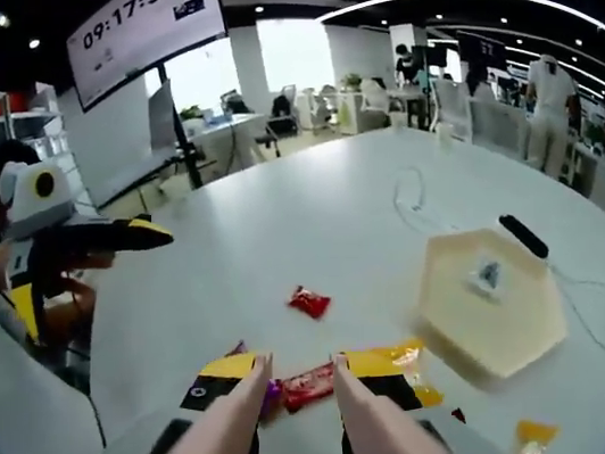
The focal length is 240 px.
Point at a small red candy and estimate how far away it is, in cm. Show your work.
Location: (309, 300)
Opposite edges: (292, 293), (326, 310)
Span in pixels = √((326 - 292)² + (310 - 293)²) = 38 px
Physical span ≈ 4.4 cm
Depth = focal length × physical span / span in pixels = 240 × 4.4 / 38 = 27.8 cm
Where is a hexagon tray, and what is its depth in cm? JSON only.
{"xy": [490, 307], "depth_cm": 20.7}
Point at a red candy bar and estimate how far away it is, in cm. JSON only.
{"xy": [306, 387], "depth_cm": 18.3}
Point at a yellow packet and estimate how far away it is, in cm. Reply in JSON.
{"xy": [402, 358], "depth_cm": 18.7}
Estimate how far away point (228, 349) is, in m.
0.236
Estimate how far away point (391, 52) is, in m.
4.701
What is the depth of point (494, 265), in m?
0.240
